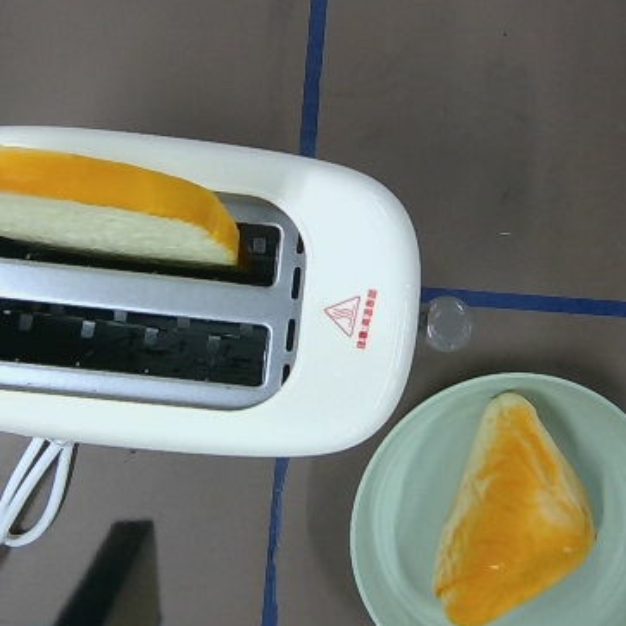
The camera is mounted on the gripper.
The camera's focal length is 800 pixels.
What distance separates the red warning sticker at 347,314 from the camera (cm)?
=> Around 33.3 cm.
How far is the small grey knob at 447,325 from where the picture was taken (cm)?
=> About 35.6 cm.
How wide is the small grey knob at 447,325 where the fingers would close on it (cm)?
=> Looks like 2.3 cm.
